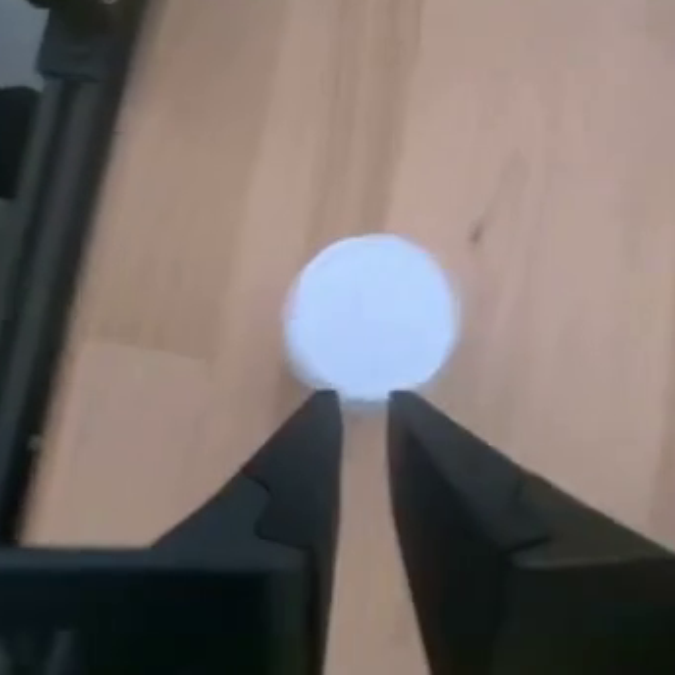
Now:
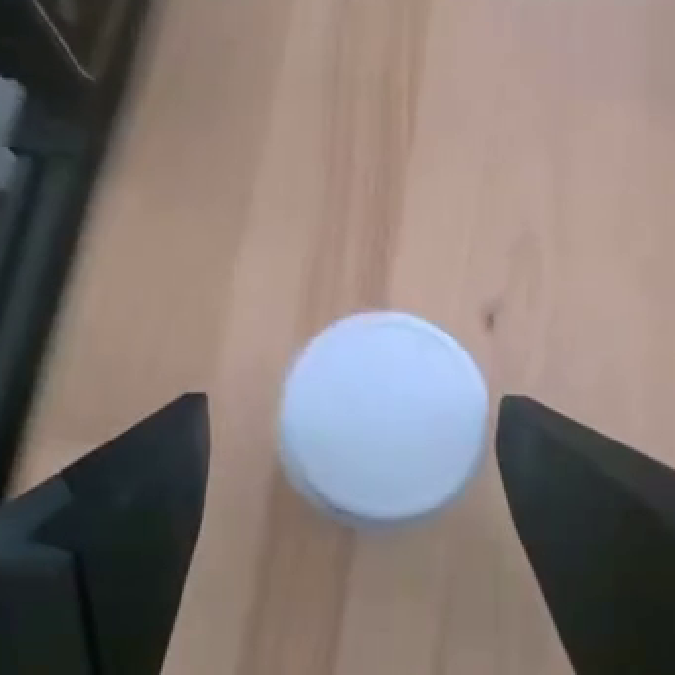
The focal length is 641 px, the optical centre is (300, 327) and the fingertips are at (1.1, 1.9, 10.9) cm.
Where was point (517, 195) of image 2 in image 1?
[509, 119]
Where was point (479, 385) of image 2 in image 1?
[451, 305]
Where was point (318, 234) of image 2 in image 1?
[325, 158]
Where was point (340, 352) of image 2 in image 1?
[342, 271]
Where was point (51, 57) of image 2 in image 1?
out of view
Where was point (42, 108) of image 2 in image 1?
[69, 34]
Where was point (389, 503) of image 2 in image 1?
[376, 391]
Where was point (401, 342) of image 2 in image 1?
[390, 265]
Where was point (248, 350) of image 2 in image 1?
[260, 264]
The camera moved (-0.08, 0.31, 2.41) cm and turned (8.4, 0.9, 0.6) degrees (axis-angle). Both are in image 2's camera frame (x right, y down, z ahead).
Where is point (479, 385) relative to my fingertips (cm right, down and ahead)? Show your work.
In image 1: (451, 305)
Lens distortion: small
Corrected for the turn = (451, 305) rotated by (-8.4, -0.9, -0.6) degrees = (441, 398)
Disparity in x = 441 − 479 = -38 px
Pixels from centre = 441 − 300 = 141 px
Depth = (focal length × move right − pixels from centre × move ahead) ÷ disparity = (641 × (-0.08) − 141 × 2.41) ÷ (-38) = (-51.28 − 339.81) ÷ (-38) = -391.09 ÷ (-38) = 10.3 cm
Right of the camera = (x − centre x) × depth ÷ focal length = (479 − 300) × 10.3 ÷ 641 = 2.9 cm
Down from the camera = (y − centre y) × depth ÷ focal length = (385 − 327) × 10.3 ÷ 641 = 0.9 cm
Offset = (right, down, depth) − fingertips = (2.9, 0.9, 10.3) − (1.1, 1.9, 10.9) = (1.8, -1.0, -0.6) cm
Would the fingertips close on that exact spot? maybe
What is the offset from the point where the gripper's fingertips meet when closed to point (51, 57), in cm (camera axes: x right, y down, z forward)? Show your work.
In image 1: out of view, so can't triangulate
Depth ≈ 18.1 cm
Right of the camera = (x − centre x) × depth ÷ focal length = (51 − 300) × 18.1 ÷ 641 = -7.0 cm
Down from the camera = (y − centre y) × depth ÷ focal length = (57 − 327) × 18.1 ÷ 641 = -7.6 cm
Offset = (right, down, depth) − fingertips = (-7.0, -7.6, 18.1) − (1.1, 1.9, 10.9) = (-8.1, -9.5, 7.2) cm
Would the fingertips close on that exact spot? no
